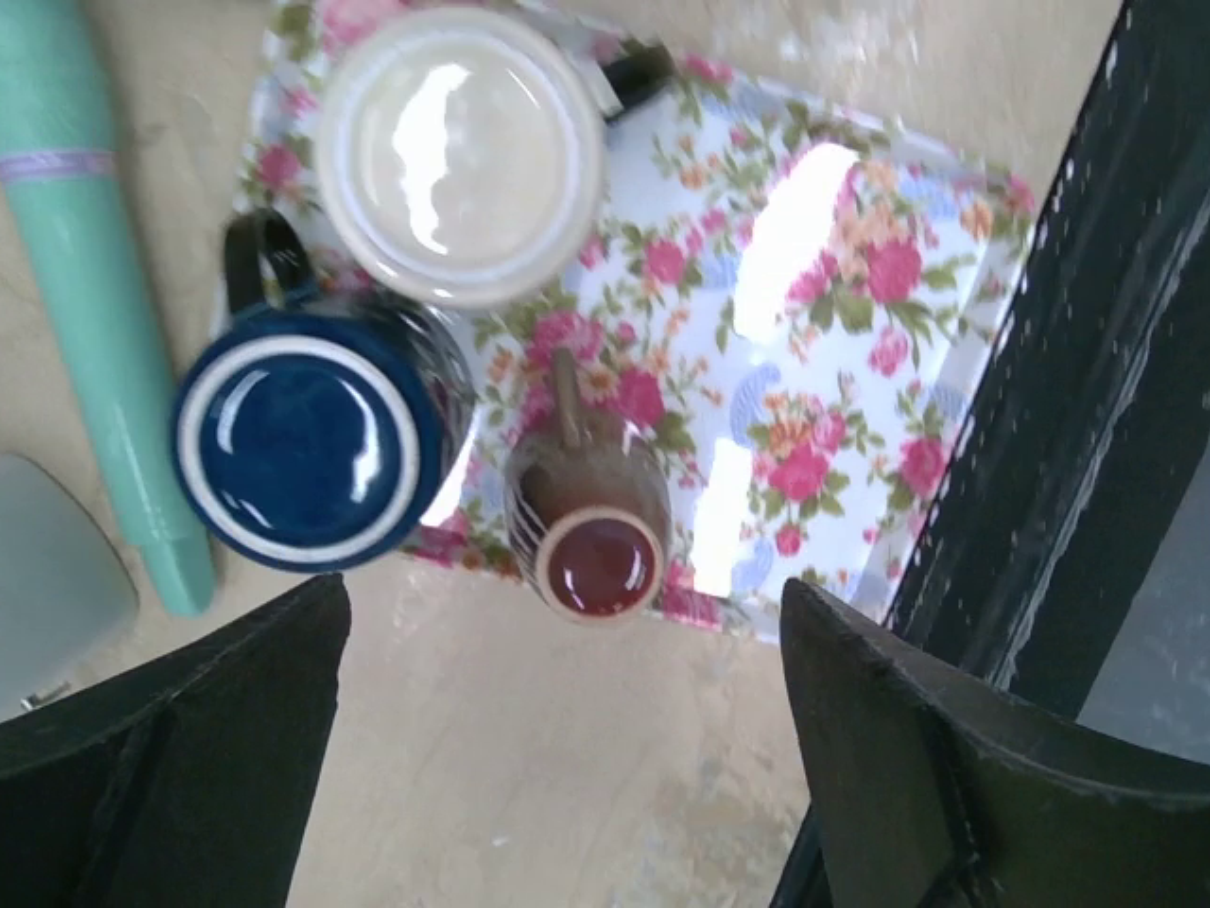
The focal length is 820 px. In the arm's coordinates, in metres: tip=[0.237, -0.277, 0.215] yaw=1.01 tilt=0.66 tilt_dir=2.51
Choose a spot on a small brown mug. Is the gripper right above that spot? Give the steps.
Small brown mug: pixel (587, 487)
Where the gripper would land: (560, 463)
Offset right in the image ≈ 0.008 m
Offset up in the image ≈ -0.005 m
Image right, in the arm's axes = (cos(yaw), sin(yaw)) = (cos(1.01), sin(1.01)) = (0.532, 0.847)
Image up, in the arm's axes = (-sin(yaw), cos(yaw)) = (-0.847, 0.532)
Move = offset right * image right + offset up * image up = 0.008 * (0.532, 0.847) + (-0.005) * (-0.847, 0.532) = (0.008, 0.004) m
Target = tip + move = (0.237, -0.277) + (0.008, 0.004) = (0.245, -0.273) m
Length of the move = sqrt(0.008^2 + 0.004^2) = 0.009 m
Lined up (within 0.02 m)? 0.009 < 0.02, so yes
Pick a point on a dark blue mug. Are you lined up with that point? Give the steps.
Dark blue mug: pixel (326, 396)
Where the gripper would land: (560, 463)
Offset right in the image ≈ -0.069 m
Offset up in the image ≈ 0.026 m
Image right, in the arm's axes = (cos(yaw), sin(yaw)) = (cos(1.01), sin(1.01)) = (0.532, 0.847)
Image up, in the arm's axes = (-sin(yaw), cos(yaw)) = (-0.847, 0.532)
Move = offset right * image right + offset up * image up = -0.069 * (0.532, 0.847) + 0.026 * (-0.847, 0.532) = (-0.059, -0.045) m
Target = tip + move = (0.237, -0.277) + (-0.059, -0.045) = (0.178, -0.322) m
Length of the move = sqrt((-0.059)^2 + (-0.045)^2) = 0.074 m
Lined up (within 0.02 m)? 0.074 >= 0.02, so no
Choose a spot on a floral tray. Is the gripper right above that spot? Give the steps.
Floral tray: pixel (776, 307)
Where the gripper would land: (560, 463)
Offset right in the image ≈ 0.087 m
Offset up in the image ≈ 0.053 m
Image right, in the arm's axes = (cos(yaw), sin(yaw)) = (cos(1.01), sin(1.01)) = (0.532, 0.847)
Image up, in the arm's axes = (-sin(yaw), cos(yaw)) = (-0.847, 0.532)
Move = offset right * image right + offset up * image up = 0.087 * (0.532, 0.847) + 0.053 * (-0.847, 0.532) = (0.001, 0.102) m
Target = tip + move = (0.237, -0.277) + (0.001, 0.102) = (0.238, -0.175) m
Length of the move = sqrt(0.001^2 + 0.102^2) = 0.102 m
Lined up (within 0.02 m)? 0.102 >= 0.02, so no
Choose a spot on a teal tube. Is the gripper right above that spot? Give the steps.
Teal tube: pixel (25, 70)
Where the gripper would land: (560, 463)
Offset right in the image ≈ -0.168 m
Offset up in the image ≈ 0.124 m
Image right, in the arm's axes = (cos(yaw), sin(yaw)) = (cos(1.01), sin(1.01)) = (0.532, 0.847)
Image up, in the arm's axes = (-sin(yaw), cos(yaw)) = (-0.847, 0.532)
Move = offset right * image right + offset up * image up = -0.168 * (0.532, 0.847) + 0.124 * (-0.847, 0.532) = (-0.194, -0.076) m
Target = tip + move = (0.237, -0.277) + (-0.194, -0.076) = (0.043, -0.353) m
Length of the move = sqrt((-0.194)^2 + (-0.076)^2) = 0.208 m
Lined up (within 0.02 m)? 0.208 >= 0.02, so no
